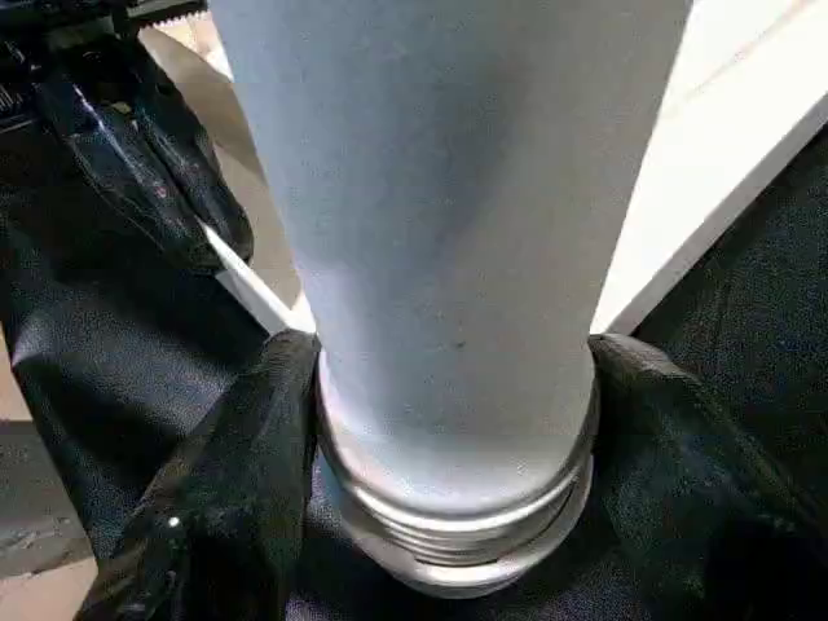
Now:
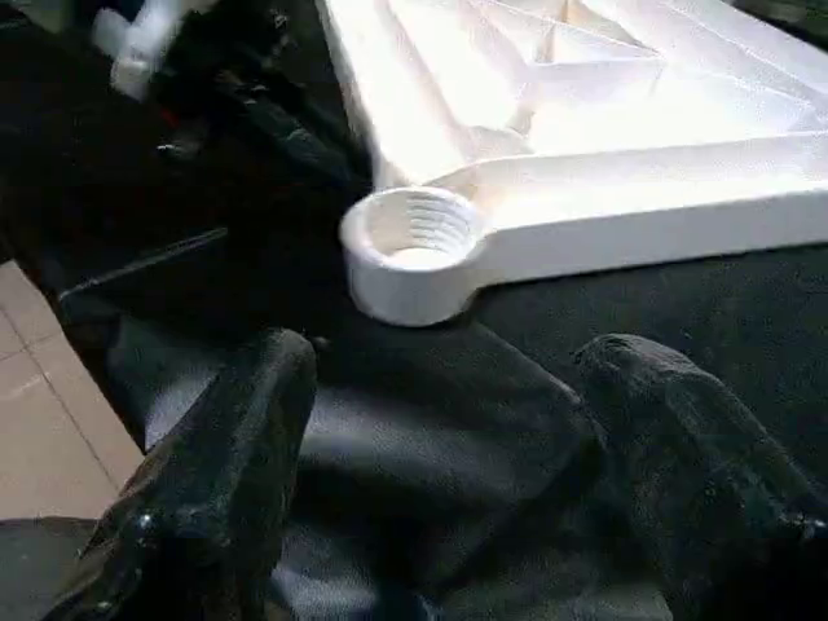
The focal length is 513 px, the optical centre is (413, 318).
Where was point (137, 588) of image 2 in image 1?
on the gripper
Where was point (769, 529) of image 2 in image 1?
on the gripper
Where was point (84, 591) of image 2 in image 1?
on the gripper
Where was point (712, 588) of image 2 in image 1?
on the gripper
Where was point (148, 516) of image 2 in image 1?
on the gripper
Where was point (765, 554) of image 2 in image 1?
on the gripper
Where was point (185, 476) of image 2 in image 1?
on the gripper
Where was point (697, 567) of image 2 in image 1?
on the gripper
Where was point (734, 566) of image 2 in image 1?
on the gripper
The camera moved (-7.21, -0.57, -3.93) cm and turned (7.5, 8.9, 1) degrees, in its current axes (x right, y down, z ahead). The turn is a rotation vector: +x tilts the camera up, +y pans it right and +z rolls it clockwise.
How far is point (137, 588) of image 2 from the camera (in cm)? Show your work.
Match in image 1: it moves with the camera, so can't triangulate
Depth ≈ 5.1 cm
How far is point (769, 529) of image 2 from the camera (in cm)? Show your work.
Match in image 1: it moves with the camera, so can't triangulate
Depth ≈ 5.7 cm
